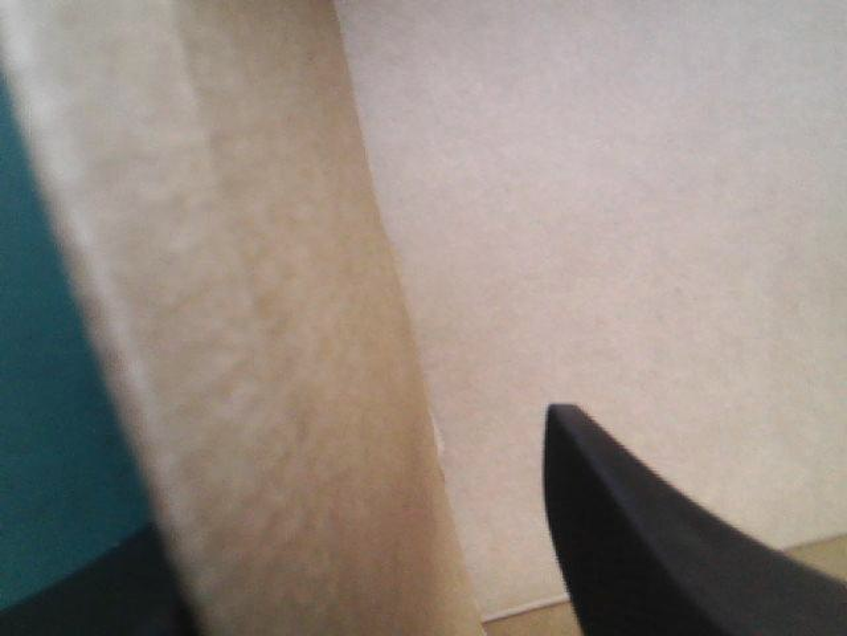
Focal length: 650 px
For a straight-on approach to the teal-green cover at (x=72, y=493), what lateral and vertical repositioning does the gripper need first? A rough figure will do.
Left 9 centimetres and down 4 centimetres.
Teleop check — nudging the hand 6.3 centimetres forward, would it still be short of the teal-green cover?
No.
